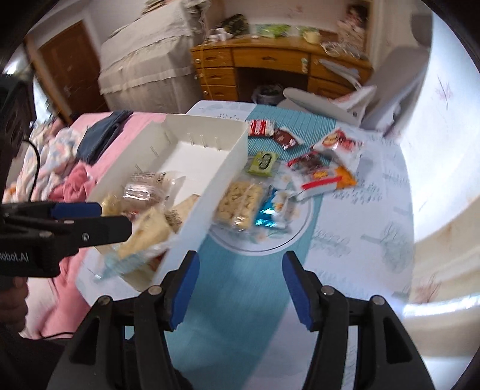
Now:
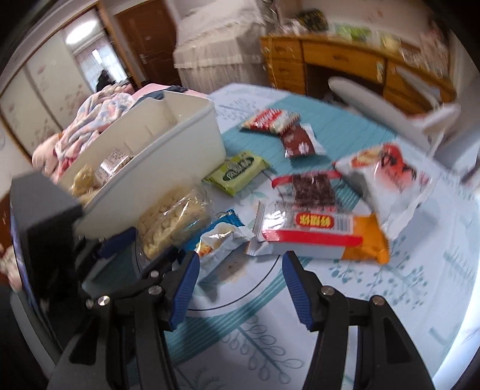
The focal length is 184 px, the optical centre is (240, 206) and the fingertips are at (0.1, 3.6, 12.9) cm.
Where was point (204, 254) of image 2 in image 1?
[280, 209]
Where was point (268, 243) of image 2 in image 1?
[304, 191]
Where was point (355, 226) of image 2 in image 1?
[336, 172]
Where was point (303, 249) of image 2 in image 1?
[319, 188]
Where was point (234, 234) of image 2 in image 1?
[288, 193]
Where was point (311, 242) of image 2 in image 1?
[322, 184]
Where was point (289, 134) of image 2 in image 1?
[279, 135]
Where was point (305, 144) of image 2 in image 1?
[292, 140]
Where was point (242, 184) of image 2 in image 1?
[271, 170]
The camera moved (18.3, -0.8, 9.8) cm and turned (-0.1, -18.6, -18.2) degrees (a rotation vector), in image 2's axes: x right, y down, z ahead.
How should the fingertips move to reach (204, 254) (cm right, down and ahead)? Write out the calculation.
Same point in image 1: (280, 209)
Lens distortion: small
With the camera's turn undone = (280, 209) rotated by (0.1, 18.6, 18.2) degrees = (345, 233)
Disparity in x = 345 - 204 = 141 px
Pixels from centre = 345 - 240 = 105 px
Depth = (focal length * move right - pixels from centre * move ahead) / disparity = (184 * 18.3 - 105 * 9.8) / 141 = (3367.2 - 1029) / 141 = 2338.2 / 141 = 16.6 cm
Right of the camera ~ -3.4 cm
Down from the camera ~ 4.5 cm
From the fingertips = (right, down, depth) - fingertips = (-3.4, 4.5, 16.6) - (0.1, 3.6, 12.9) = (-3.5, 0.9, 3.7) cm
If I closed now, would that point be between the fingertips? no
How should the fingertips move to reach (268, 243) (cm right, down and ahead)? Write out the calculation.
Same point in image 1: (304, 191)
Lens distortion: small
With the camera's turn undone = (304, 191) rotated by (0.1, 18.6, 18.2) degrees = (384, 223)
Disparity in x = 384 - 268 = 116 px
Pixels from centre = 384 - 240 = 144 px
Depth = (focal length * move right - pixels from centre * move ahead) / disparity = (184 * 18.3 - 144 * 9.8) / 116 = (3367.2 - 1411.2) / 116 = 1956 / 116 = 16.9 cm
Right of the camera = (x - centre x) * depth / focal length = (268 - 240) * 16.9 / 184 = 2.6 cm
Down from the camera = (y - centre y) * depth / focal length = (243 - 206) * 16.9 / 184 = 3.4 cm
From the fingertips = (right, down, depth) - fingertips = (2.6, 3.4, 16.9) - (0.1, 3.6, 12.9) = (2.5, -0.2, 4.0) cm
If I closed now, would that point be between the fingertips? no
